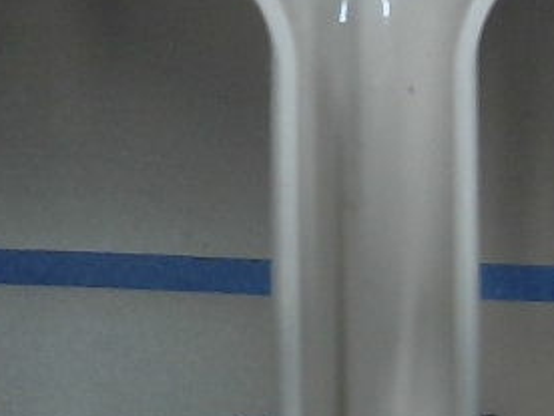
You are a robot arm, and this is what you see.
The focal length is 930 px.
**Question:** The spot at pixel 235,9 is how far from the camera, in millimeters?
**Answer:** 222 mm

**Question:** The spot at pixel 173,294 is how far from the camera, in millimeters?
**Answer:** 245 mm

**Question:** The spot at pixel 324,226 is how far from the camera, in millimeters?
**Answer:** 142 mm

